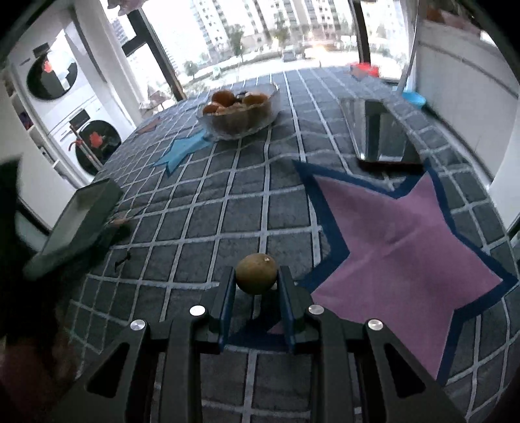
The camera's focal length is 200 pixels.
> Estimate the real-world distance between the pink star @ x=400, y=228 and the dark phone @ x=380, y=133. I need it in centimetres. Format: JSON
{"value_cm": 12.5}
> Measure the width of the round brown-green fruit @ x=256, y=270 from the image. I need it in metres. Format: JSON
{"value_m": 0.023}
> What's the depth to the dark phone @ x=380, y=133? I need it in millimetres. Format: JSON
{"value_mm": 176}
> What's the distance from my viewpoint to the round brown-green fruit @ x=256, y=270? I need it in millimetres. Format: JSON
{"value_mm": 105}
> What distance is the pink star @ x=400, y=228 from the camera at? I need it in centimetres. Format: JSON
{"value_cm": 11.6}
